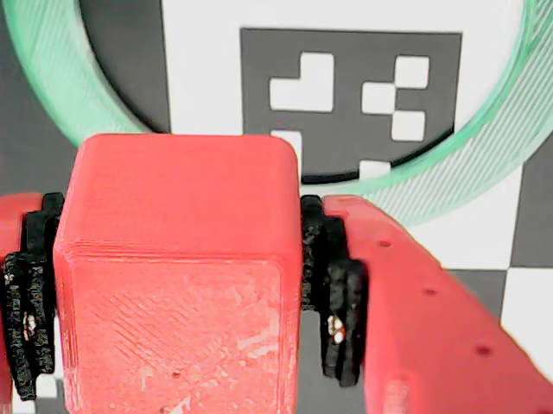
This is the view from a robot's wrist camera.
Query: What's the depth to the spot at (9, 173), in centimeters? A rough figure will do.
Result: 24 centimeters, roughly.
